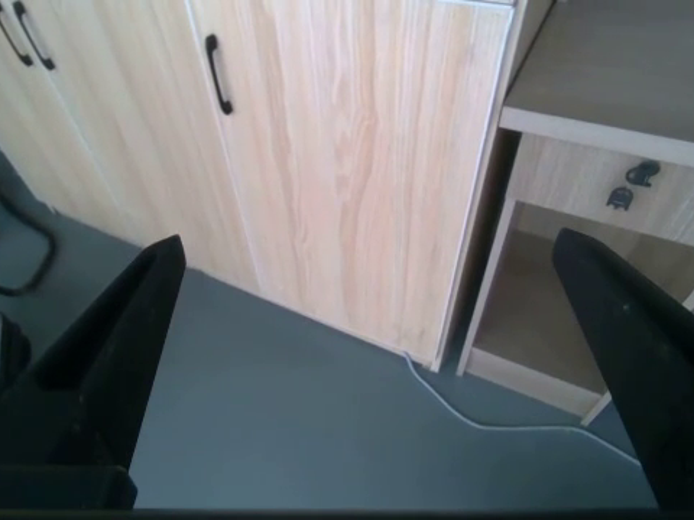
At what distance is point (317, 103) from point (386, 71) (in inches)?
4.48

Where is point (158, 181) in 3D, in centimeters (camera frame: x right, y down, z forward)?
(-37.2, -15.7, 93.2)

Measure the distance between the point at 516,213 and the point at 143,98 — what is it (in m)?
0.624

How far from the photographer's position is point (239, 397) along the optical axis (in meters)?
0.994

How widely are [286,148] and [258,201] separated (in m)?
0.150

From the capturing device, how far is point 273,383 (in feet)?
3.313

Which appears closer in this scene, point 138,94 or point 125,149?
point 138,94

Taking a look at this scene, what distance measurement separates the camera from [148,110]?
79.9cm

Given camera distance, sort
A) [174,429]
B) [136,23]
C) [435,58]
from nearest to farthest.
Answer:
[435,58] < [136,23] < [174,429]

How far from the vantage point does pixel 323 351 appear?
1.051 meters

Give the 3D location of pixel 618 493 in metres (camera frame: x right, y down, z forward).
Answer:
(0.504, 0.434, 0.899)

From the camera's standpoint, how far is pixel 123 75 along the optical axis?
0.766 meters

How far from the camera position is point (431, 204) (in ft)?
2.255

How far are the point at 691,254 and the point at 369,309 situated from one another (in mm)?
515

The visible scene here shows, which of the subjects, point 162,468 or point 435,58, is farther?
point 162,468

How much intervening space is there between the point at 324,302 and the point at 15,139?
31.90 inches

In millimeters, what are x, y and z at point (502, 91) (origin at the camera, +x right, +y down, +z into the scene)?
(175, -189, 544)

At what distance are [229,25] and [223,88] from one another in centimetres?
9.9

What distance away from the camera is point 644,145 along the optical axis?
518 mm

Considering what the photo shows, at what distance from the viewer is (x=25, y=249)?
1.211 metres

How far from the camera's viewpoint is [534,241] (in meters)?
1.105

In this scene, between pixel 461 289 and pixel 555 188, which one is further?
pixel 461 289

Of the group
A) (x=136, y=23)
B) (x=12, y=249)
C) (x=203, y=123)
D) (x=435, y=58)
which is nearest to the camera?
(x=435, y=58)
